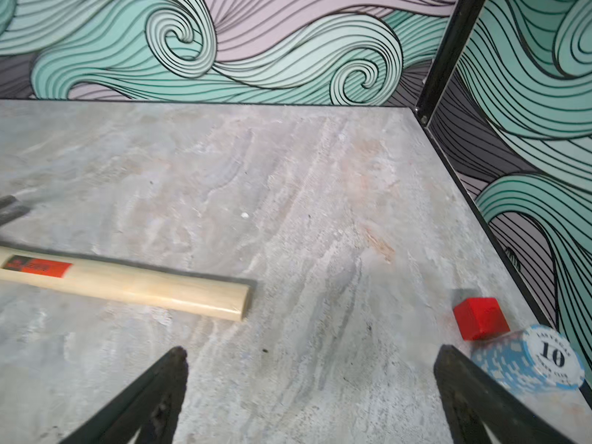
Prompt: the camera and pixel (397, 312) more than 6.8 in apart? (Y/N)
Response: Y

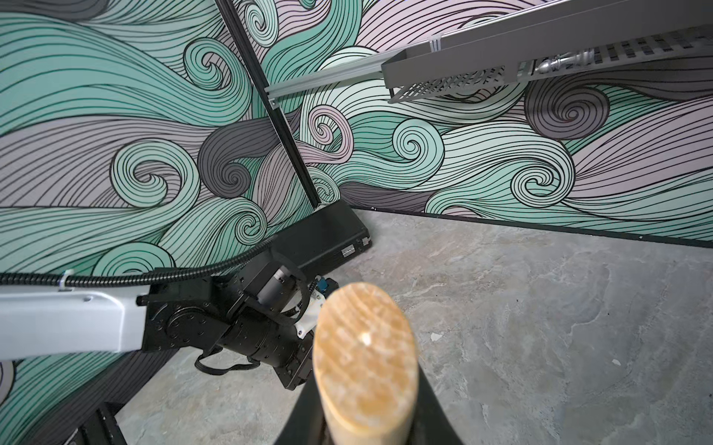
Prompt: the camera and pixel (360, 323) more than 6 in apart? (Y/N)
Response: N

